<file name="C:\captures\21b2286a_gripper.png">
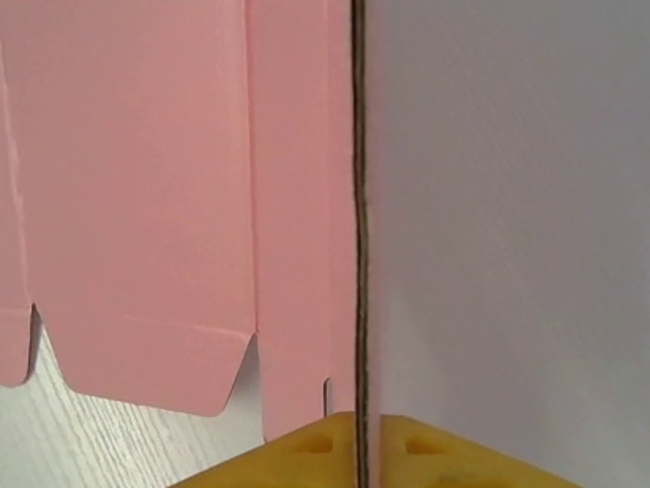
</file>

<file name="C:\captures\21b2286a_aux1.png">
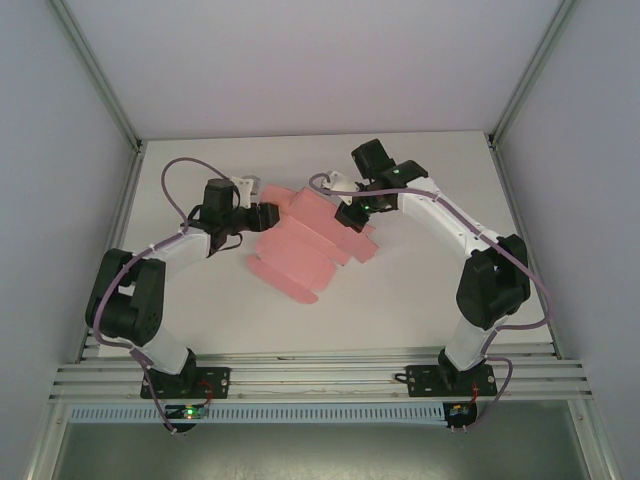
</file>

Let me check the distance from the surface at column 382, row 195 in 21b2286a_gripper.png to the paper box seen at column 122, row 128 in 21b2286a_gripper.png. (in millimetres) ~102 mm
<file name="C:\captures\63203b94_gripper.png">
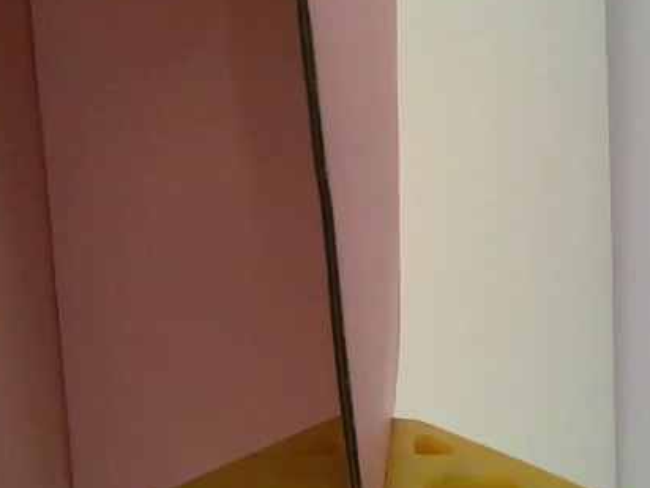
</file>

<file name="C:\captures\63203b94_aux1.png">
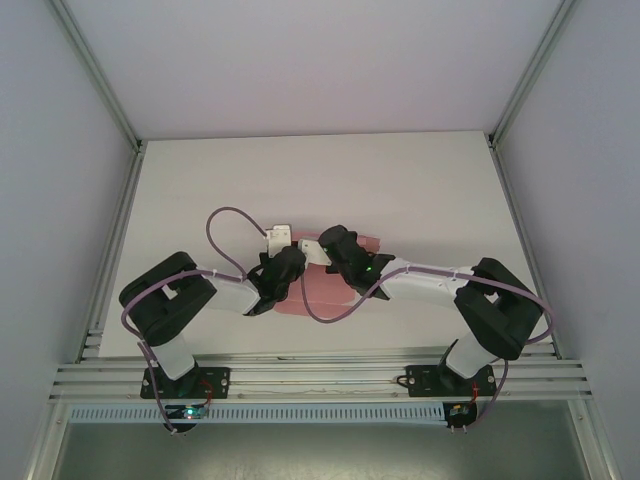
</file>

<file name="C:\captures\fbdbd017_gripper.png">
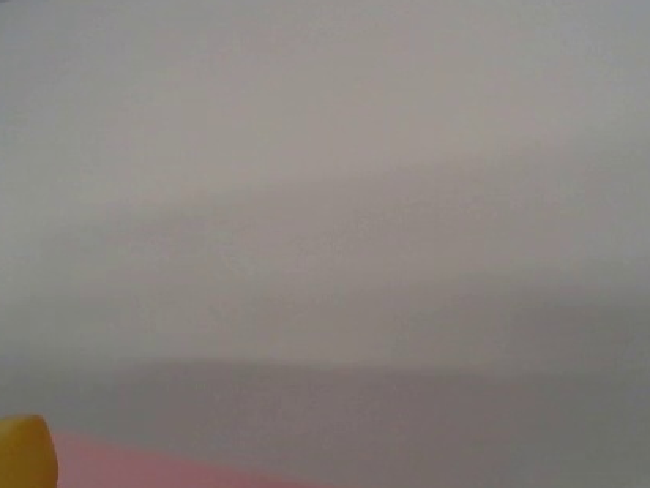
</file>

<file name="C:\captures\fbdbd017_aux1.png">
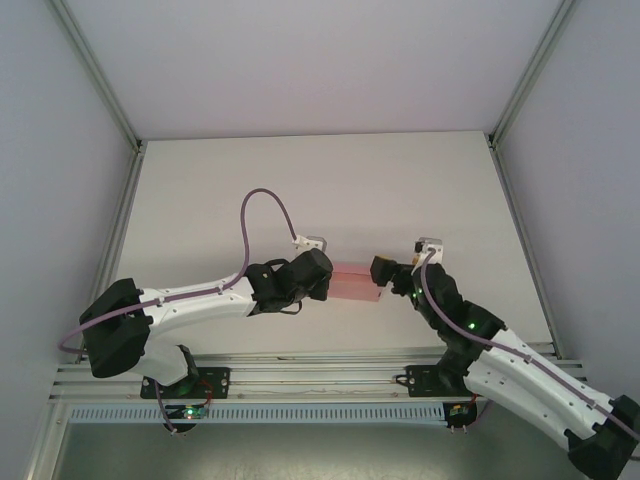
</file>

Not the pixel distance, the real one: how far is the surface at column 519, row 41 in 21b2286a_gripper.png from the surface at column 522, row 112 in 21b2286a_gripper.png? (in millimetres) ~30 mm
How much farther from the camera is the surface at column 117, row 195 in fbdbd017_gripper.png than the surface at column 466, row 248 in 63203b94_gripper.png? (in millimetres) 115 mm
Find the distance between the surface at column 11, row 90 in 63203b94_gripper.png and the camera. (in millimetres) ~145 mm
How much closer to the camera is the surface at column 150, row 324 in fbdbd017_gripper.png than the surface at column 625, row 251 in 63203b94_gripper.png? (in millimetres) 154 mm
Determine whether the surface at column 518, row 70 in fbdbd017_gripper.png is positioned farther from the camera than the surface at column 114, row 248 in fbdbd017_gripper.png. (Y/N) N
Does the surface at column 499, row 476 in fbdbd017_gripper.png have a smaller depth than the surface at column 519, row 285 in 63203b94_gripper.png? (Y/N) Y
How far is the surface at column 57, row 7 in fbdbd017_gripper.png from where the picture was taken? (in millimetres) ~633 mm
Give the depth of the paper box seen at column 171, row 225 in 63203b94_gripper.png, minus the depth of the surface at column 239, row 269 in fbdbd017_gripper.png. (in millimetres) -195 mm
